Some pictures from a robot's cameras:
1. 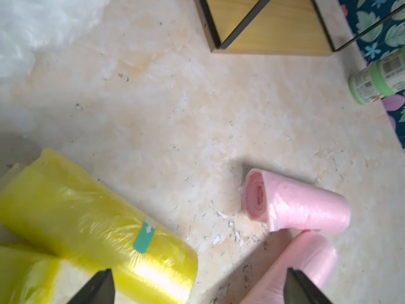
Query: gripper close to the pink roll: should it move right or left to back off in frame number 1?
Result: left
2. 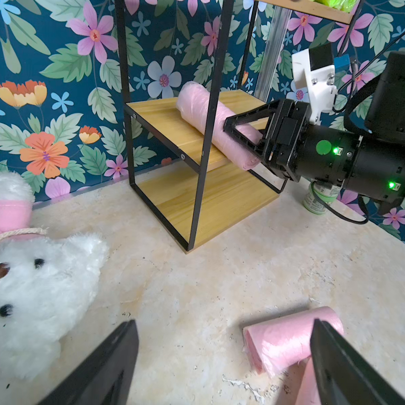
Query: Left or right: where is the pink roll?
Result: right
